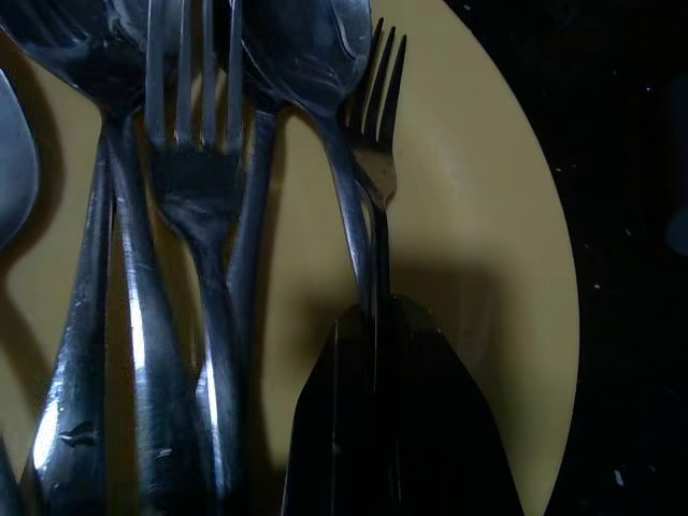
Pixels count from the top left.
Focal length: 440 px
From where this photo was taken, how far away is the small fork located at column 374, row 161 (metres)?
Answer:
0.108
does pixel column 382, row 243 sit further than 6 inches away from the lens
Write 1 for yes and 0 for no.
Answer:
0
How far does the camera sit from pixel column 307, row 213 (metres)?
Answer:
0.110
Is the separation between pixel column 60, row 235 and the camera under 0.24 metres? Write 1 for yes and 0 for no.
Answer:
1
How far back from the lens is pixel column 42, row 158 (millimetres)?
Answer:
99
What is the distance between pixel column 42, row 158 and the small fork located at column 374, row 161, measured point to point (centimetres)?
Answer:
7.7
